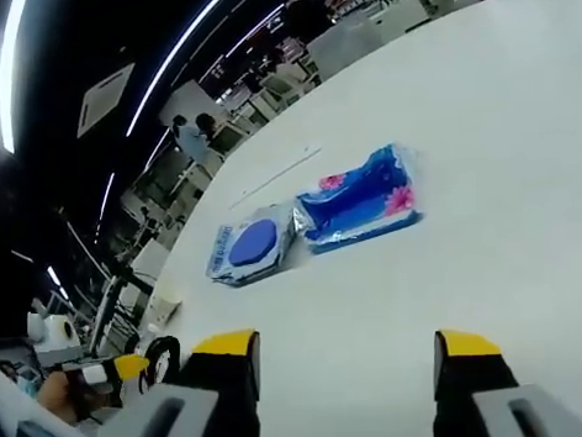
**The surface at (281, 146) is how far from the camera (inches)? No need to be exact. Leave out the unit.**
26

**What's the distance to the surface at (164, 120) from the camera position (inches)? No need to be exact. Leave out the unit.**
194

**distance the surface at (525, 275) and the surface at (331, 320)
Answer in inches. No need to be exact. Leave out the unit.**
6

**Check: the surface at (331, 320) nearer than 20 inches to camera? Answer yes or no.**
Yes.

